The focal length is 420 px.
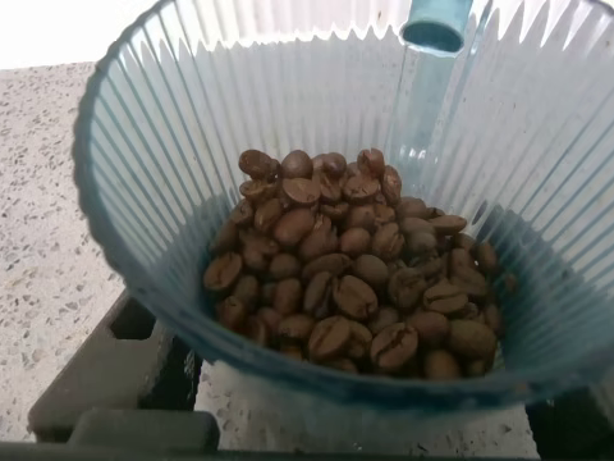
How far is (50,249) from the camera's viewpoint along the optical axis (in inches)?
6.77

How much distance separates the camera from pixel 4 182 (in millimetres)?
194

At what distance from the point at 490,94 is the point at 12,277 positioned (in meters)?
0.187

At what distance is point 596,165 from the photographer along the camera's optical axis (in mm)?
100

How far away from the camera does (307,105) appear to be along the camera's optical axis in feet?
0.460

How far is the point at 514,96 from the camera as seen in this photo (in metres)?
0.120

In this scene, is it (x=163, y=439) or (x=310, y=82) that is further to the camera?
(x=310, y=82)

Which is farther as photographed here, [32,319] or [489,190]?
[32,319]

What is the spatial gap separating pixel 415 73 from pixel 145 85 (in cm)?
8.4

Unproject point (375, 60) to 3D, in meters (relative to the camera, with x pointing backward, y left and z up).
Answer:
(-0.134, -0.022, 0.055)

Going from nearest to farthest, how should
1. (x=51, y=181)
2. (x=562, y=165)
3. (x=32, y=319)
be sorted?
1. (x=562, y=165)
2. (x=32, y=319)
3. (x=51, y=181)

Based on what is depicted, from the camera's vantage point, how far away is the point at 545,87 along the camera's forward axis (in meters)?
0.112

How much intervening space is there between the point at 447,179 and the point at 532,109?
0.038m

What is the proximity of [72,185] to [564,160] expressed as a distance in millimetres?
195

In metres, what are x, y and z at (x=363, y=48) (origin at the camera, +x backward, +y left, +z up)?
(-0.131, -0.018, 0.058)

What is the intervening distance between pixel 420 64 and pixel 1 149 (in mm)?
201

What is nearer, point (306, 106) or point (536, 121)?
point (536, 121)

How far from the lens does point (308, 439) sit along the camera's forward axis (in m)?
0.126

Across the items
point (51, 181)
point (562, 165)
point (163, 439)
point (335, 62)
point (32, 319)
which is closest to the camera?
point (163, 439)

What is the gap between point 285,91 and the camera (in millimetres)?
134

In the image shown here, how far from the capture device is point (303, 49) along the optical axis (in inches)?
5.05

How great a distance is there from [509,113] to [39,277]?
0.180 metres

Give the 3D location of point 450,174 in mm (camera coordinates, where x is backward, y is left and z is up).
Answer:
(-145, -51, 20)
